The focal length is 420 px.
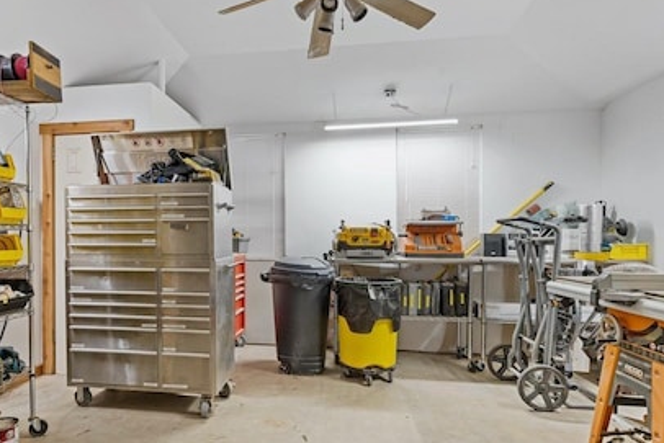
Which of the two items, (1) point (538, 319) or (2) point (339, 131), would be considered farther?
(2) point (339, 131)

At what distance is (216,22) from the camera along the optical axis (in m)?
3.53

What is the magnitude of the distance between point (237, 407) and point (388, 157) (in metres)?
3.32

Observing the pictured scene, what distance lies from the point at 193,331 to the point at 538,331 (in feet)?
8.20

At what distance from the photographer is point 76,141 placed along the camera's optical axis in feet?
11.2

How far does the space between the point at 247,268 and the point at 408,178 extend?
2.13m

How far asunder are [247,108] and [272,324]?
2.50 metres

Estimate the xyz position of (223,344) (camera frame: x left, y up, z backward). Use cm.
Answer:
(78, -87, -285)

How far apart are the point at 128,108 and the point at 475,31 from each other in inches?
122

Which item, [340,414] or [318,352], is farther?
[318,352]

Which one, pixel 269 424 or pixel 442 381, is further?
pixel 442 381

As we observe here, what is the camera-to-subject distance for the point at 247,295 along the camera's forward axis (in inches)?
185

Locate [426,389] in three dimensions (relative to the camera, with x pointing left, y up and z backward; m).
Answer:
(-0.72, -1.36, -3.44)

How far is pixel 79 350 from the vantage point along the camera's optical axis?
2656 millimetres

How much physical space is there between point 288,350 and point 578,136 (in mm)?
3906

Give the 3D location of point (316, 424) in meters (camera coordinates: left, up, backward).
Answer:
(0.12, -1.30, -2.64)

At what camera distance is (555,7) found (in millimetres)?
3574

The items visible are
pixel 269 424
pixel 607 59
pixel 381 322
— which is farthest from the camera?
pixel 607 59

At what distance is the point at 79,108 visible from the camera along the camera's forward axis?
137 inches

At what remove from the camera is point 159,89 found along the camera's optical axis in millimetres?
3743

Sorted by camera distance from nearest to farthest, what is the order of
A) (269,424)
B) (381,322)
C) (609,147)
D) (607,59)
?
(269,424) < (381,322) < (607,59) < (609,147)

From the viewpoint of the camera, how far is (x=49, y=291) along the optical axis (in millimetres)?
3297

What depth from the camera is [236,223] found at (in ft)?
16.8
